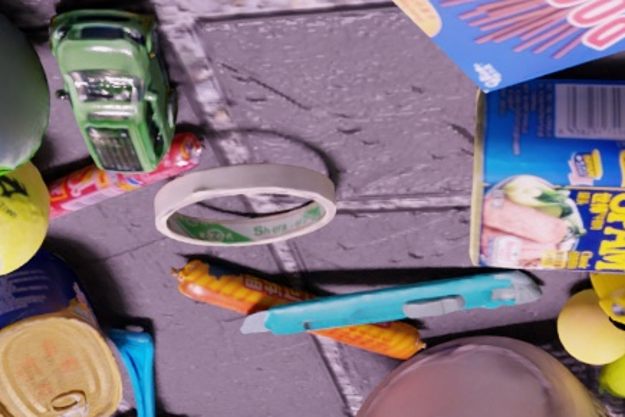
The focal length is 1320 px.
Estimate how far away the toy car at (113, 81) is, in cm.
54.3
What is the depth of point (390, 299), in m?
0.703
